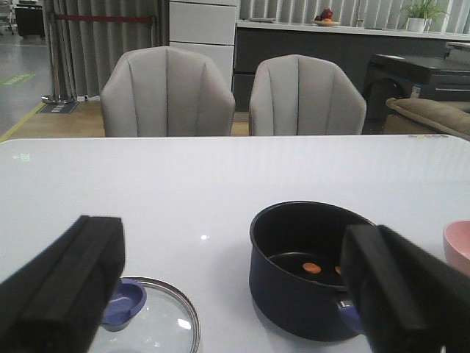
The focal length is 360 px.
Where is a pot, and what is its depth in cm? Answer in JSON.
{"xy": [294, 234], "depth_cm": 52.2}
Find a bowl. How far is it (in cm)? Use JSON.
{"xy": [456, 231], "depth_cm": 52.5}
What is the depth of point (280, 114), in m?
1.449
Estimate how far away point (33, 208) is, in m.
0.607
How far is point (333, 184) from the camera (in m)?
0.766
